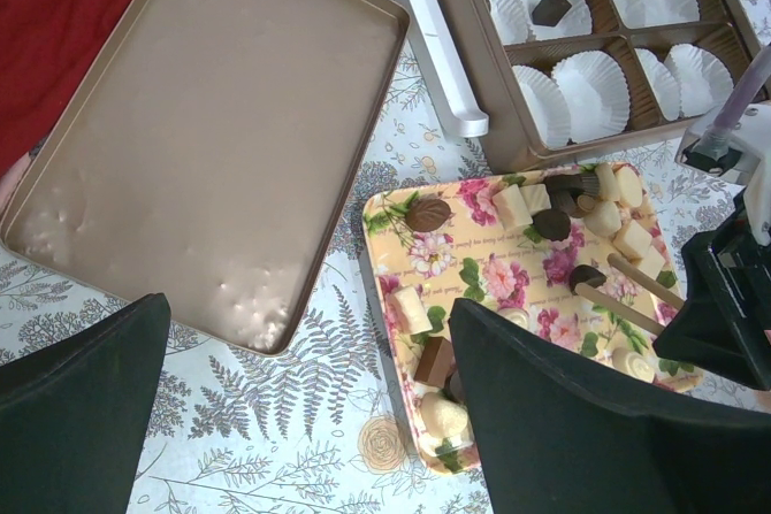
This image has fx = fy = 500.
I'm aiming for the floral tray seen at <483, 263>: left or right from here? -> Right
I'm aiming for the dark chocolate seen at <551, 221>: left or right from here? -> Right
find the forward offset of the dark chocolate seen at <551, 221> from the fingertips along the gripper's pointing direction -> Approximately 20.5 centimeters
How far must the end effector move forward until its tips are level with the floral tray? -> Approximately 16.8 centimeters
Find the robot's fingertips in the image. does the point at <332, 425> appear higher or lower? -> Lower
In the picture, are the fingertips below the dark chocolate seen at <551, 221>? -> Yes
